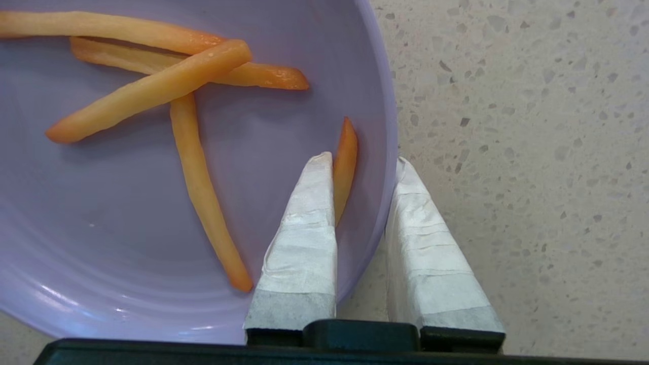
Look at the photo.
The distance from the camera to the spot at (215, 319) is 153 mm.
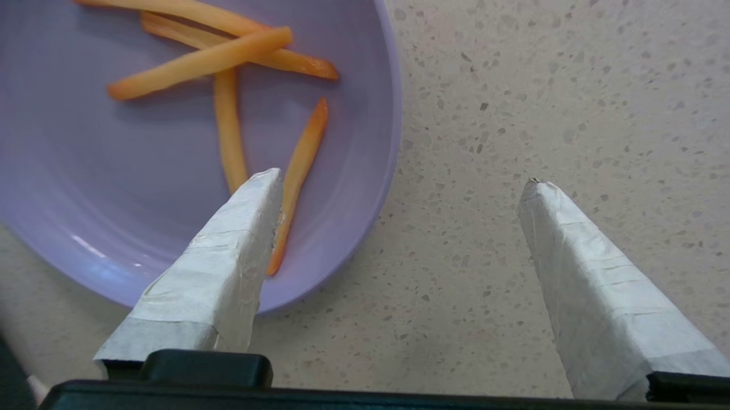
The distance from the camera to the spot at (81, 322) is 215 mm.
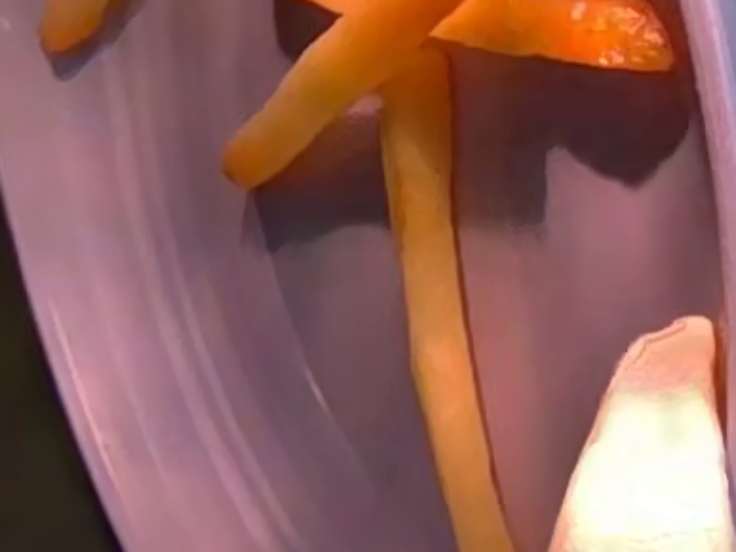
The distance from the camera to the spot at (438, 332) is 179 mm.
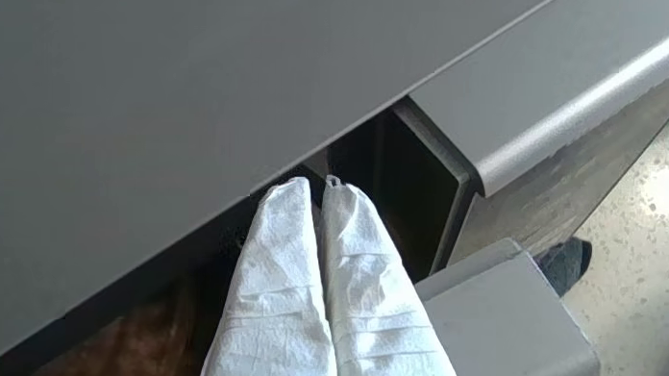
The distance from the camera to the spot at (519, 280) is 135 mm.
